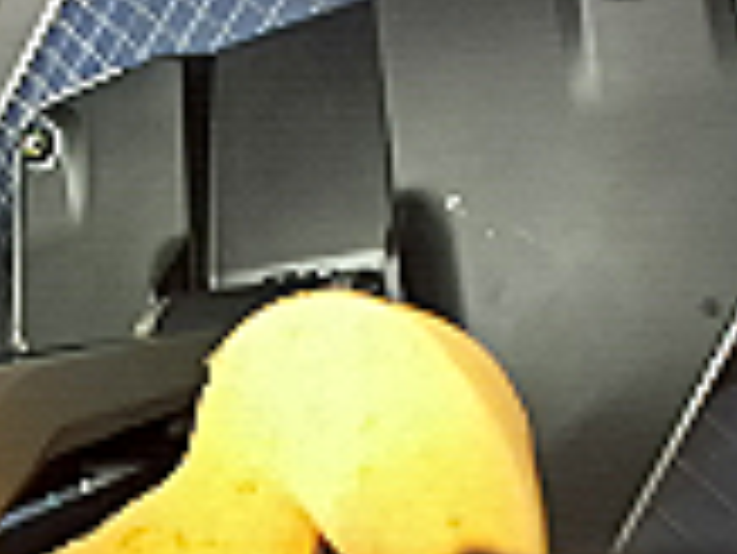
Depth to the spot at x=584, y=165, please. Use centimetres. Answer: 40.6 cm
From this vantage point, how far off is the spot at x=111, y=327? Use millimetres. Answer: 527 mm
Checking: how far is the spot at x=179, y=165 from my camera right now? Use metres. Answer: 0.520 m
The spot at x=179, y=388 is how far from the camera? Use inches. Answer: 9.3 in
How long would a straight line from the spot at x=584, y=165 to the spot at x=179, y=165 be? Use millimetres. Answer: 332 mm
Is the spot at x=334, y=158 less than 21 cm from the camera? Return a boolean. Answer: false
